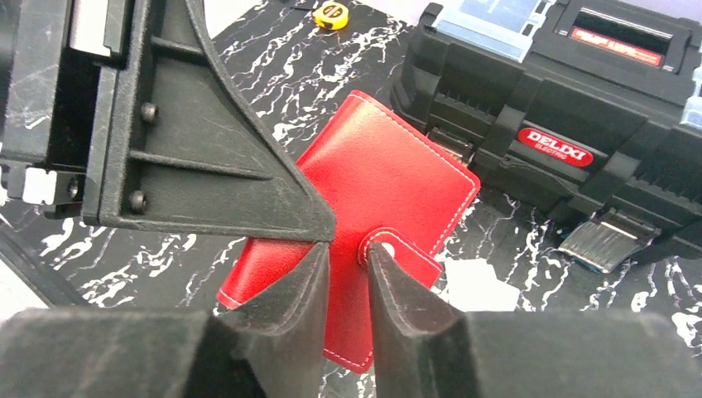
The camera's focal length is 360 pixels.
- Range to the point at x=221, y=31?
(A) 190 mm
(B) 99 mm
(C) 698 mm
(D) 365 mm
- (C)
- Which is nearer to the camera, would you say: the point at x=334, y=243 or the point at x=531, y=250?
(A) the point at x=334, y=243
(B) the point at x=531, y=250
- (A)
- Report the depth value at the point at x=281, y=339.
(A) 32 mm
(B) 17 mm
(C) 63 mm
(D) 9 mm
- (C)
